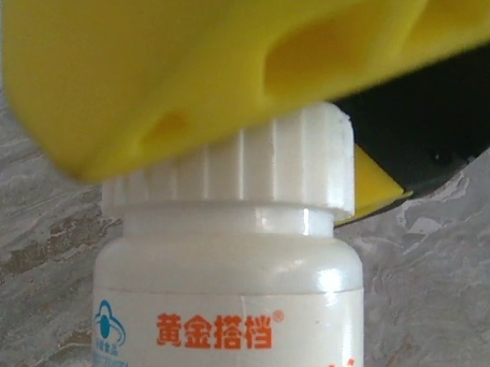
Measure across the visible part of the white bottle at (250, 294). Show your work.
True size ~ 3.9 cm
Opposite edges: (94, 294), (362, 294)
Size in the image = 362 - 94 = 268 px
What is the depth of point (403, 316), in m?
0.333
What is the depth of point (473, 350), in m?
0.316
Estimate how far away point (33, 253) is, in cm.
35.7
